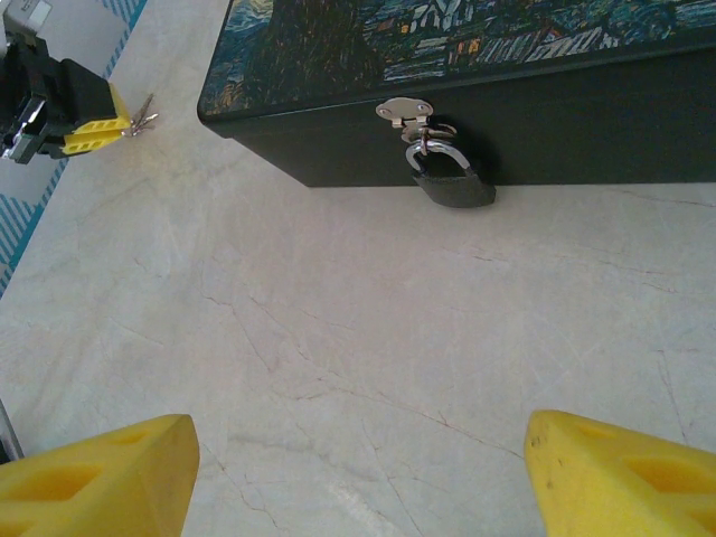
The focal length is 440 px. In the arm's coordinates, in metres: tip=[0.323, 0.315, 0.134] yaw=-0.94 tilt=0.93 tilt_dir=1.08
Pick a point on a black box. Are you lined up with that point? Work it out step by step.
Black box: at (582, 112)
Where the gripper would land if it went straight down: (500, 431)
Error right in the image ≈ 0.056 m
Error up in the image ≈ 0.098 m
Image right, in the arm's axes = (cos(yaw), sin(yaw)) = (cos(-0.94), sin(-0.94)) = (0.590, -0.808)
Image up, in the arm's axes = (-sin(yaw), cos(yaw)) = (0.808, 0.590)
Move = error right * image right + error up * image up = 0.056 * (0.590, -0.808) + 0.098 * (0.808, 0.590) = (0.112, 0.013) m
New position = tip + move = (0.323, 0.315) + (0.112, 0.013) = (0.435, 0.328) m
Length of the move = sqrt(0.112^2 + 0.013^2) = 0.113 m
Lined up (within 0.02 m)? 0.113 >= 0.02, so no
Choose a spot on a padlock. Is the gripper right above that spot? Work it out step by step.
Padlock: at (453, 179)
Where the gripper would land if it went straight down: (500, 431)
Error right in the image ≈ 0.002 m
Error up in the image ≈ 0.104 m
Image right, in the arm's axes = (cos(yaw), sin(yaw)) = (cos(-0.94), sin(-0.94)) = (0.590, -0.808)
Image up, in the arm's axes = (-sin(yaw), cos(yaw)) = (0.808, 0.590)
Move = error right * image right + error up * image up = 0.002 * (0.590, -0.808) + 0.104 * (0.808, 0.590) = (0.085, 0.060) m
New position = tip + move = (0.323, 0.315) + (0.085, 0.060) = (0.408, 0.375) m
Length of the move = sqrt(0.085^2 + 0.060^2) = 0.104 m
Lined up (within 0.02 m)? 0.104 >= 0.02, so no
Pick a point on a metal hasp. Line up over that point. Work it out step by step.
Metal hasp: at (405, 110)
Where the gripper would land if it went straight down: (500, 431)
Error right in the image ≈ 0.000 m
Error up in the image ≈ 0.112 m
Image right, in the arm's axes = (cos(yaw), sin(yaw)) = (cos(-0.94), sin(-0.94)) = (0.590, -0.808)
Image up, in the arm's axes = (-sin(yaw), cos(yaw)) = (0.808, 0.590)
Move = error right * image right + error up * image up = 0.000 * (0.590, -0.808) + 0.112 * (0.808, 0.590) = (0.090, 0.066) m
New position = tip + move = (0.323, 0.315) + (0.090, 0.066) = (0.413, 0.381) m
Length of the move = sqrt(0.090^2 + 0.066^2) = 0.112 m
Already lined up (within 0.02 m)? 0.112 >= 0.02, so no
